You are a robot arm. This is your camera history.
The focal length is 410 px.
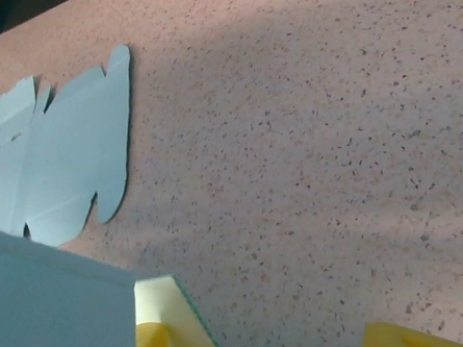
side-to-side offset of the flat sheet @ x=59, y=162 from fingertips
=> It's 8.4 in to the left.
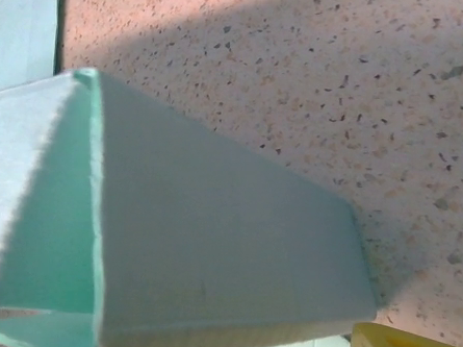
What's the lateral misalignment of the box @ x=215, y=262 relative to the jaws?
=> 0.3 in to the left.
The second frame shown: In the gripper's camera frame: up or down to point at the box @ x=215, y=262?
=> Up, in the image.
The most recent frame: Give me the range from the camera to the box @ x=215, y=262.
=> Close to 2.8 in.
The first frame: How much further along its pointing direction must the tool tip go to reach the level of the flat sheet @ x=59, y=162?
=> Around 12.9 in to go.
